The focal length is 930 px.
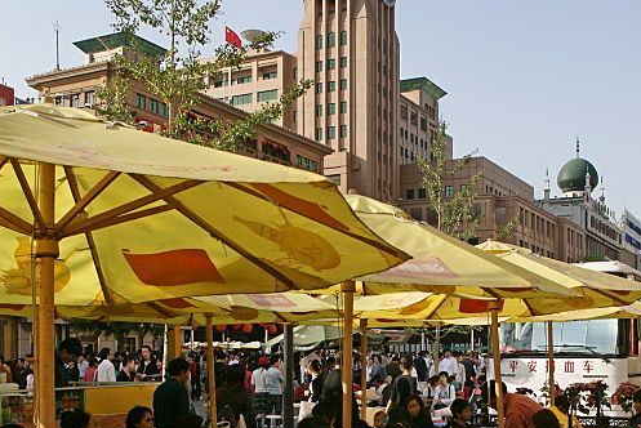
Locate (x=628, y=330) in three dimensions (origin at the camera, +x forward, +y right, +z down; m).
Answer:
(22.64, 7.64, 2.89)

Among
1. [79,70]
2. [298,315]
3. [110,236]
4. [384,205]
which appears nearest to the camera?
[110,236]

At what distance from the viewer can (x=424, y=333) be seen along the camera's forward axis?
142 feet

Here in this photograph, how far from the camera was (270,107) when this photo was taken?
18.8m

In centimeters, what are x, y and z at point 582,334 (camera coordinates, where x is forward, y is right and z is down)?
(2245, 642, 295)

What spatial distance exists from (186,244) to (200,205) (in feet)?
1.81

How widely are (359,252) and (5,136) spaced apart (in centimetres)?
171

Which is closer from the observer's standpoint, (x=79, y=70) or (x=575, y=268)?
(x=575, y=268)

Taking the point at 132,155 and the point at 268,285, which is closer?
the point at 132,155

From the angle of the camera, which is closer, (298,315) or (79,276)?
(79,276)

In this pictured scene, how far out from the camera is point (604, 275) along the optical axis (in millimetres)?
8827

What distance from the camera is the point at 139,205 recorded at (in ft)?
13.2

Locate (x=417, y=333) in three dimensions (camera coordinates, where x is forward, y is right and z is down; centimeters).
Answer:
(4821, 506, 621)

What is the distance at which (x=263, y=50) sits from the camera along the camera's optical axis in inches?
724

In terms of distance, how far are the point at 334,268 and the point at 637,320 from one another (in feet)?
69.7

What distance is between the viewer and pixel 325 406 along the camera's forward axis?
917 cm

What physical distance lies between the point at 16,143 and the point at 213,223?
1624 millimetres

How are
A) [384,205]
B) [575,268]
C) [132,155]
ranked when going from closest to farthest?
[132,155]
[384,205]
[575,268]

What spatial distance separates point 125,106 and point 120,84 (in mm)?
609

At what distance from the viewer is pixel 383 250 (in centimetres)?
407

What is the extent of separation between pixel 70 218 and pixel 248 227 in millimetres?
854

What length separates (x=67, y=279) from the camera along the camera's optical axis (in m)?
5.74

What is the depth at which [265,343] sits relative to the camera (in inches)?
1403
